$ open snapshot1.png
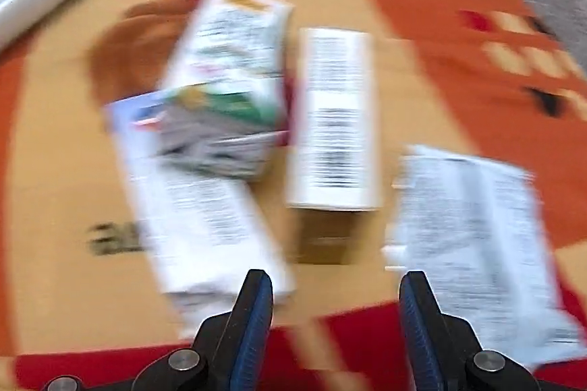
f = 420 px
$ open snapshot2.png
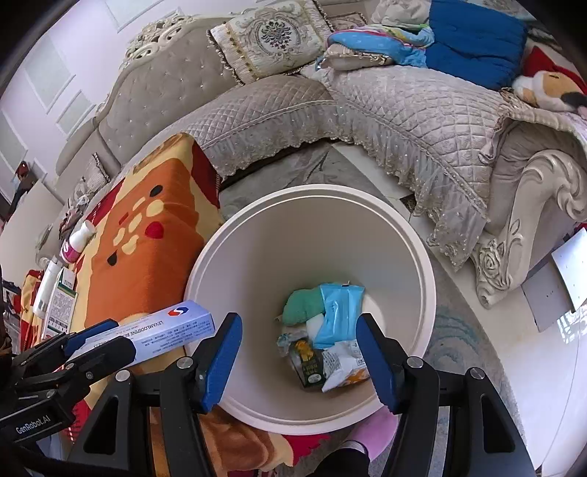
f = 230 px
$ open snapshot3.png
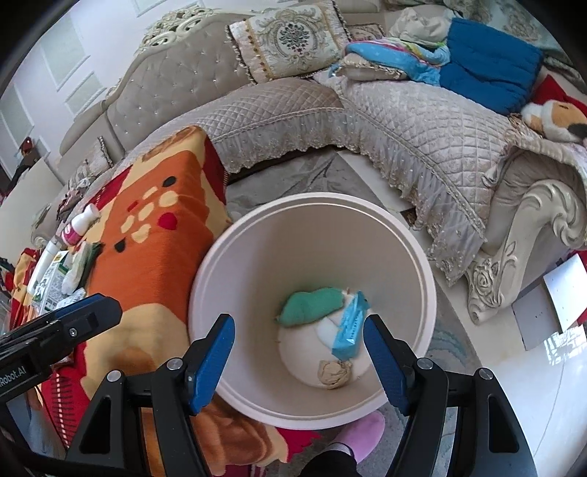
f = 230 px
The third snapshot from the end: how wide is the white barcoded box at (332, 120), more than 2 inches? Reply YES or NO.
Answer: NO.
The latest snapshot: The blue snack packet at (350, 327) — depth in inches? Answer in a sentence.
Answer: The blue snack packet at (350, 327) is at a depth of 15.4 inches.
